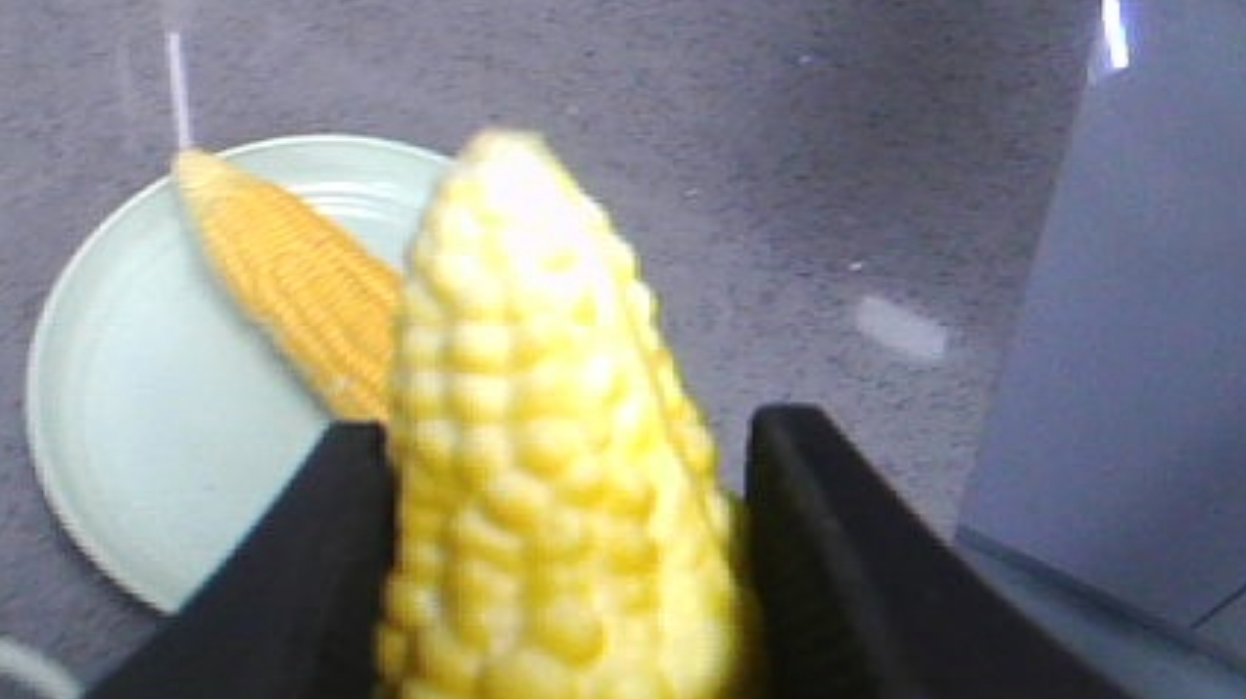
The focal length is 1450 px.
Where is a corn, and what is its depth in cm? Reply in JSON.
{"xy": [298, 274], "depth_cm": 49.5}
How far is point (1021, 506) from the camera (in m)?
1.272
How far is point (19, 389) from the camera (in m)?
0.506
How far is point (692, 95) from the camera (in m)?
0.646
